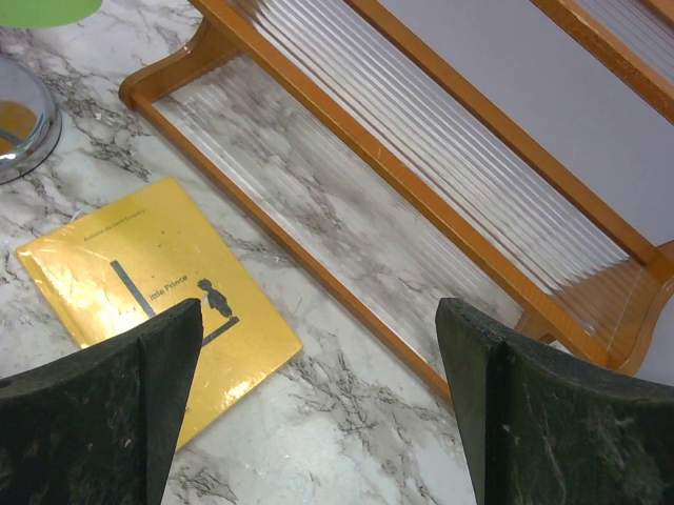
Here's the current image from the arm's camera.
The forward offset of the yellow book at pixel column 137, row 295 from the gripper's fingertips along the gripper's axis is 12.3 centimeters.
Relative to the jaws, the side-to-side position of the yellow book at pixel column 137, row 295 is 16.7 centimeters left.
